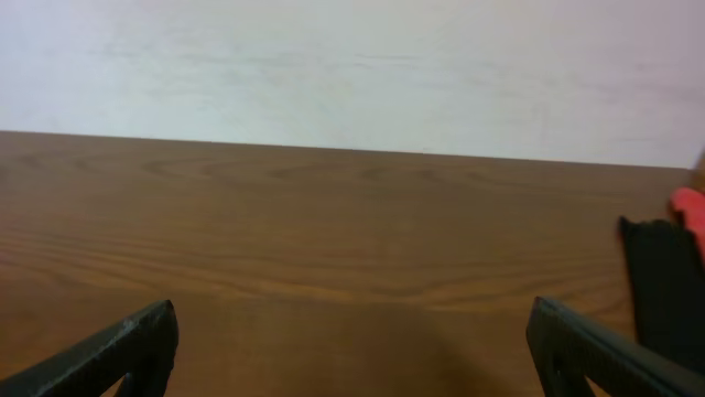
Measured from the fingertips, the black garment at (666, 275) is 408 millimetres away.
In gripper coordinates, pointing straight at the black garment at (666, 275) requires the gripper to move down.
